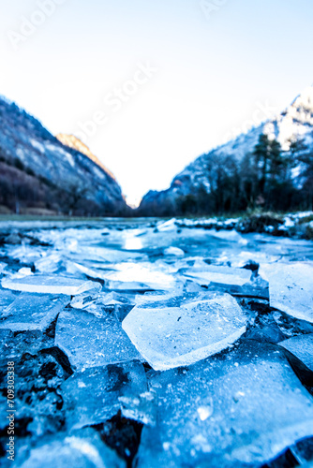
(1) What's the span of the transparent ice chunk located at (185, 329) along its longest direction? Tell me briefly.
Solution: 7.9in end to end.
